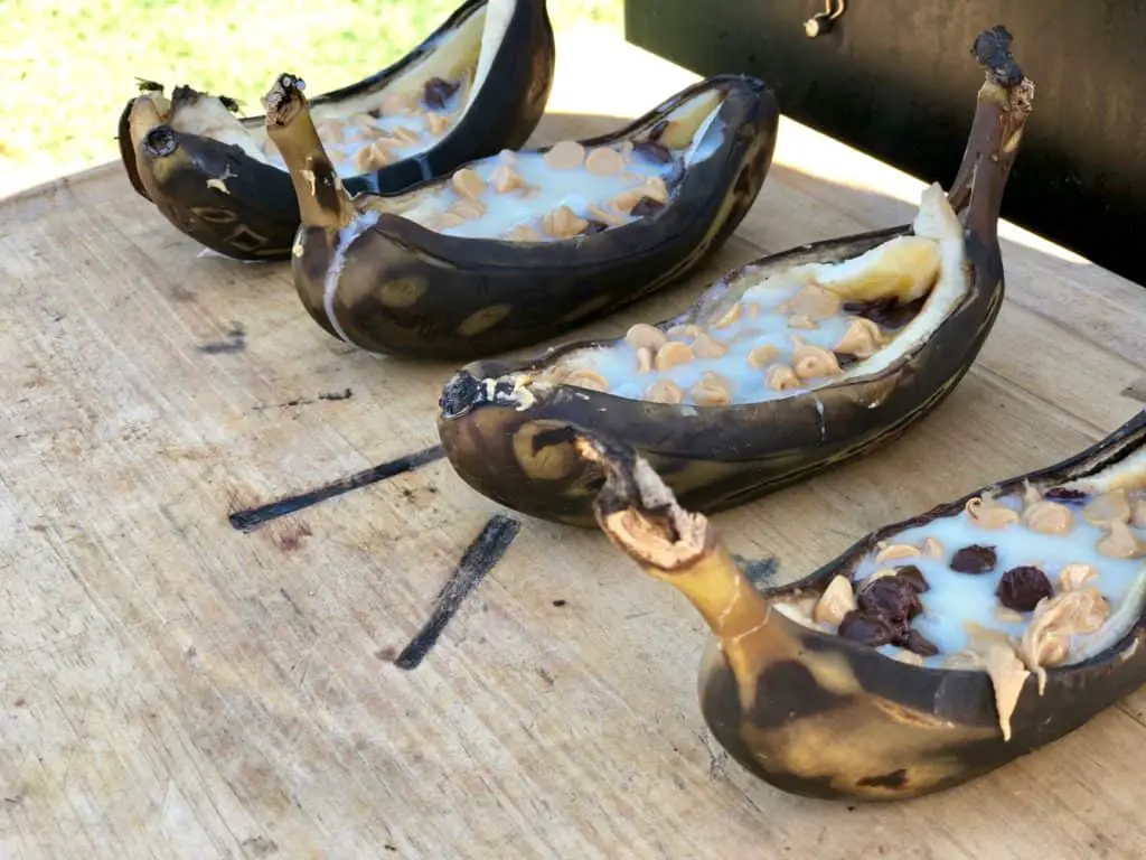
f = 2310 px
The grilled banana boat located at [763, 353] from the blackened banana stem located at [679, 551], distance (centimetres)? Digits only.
15
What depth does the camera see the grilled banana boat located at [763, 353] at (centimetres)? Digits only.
61
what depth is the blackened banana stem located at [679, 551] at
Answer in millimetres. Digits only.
467
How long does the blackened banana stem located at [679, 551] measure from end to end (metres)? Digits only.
0.06
